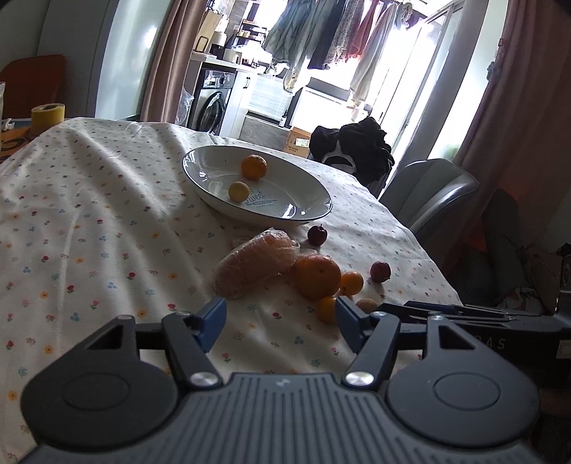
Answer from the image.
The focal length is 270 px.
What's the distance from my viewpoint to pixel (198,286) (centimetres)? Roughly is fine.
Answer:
It's 20 cm away.
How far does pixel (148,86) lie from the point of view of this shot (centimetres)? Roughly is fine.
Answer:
Around 96 cm.
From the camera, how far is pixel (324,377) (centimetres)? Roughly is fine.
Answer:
Approximately 6 cm.
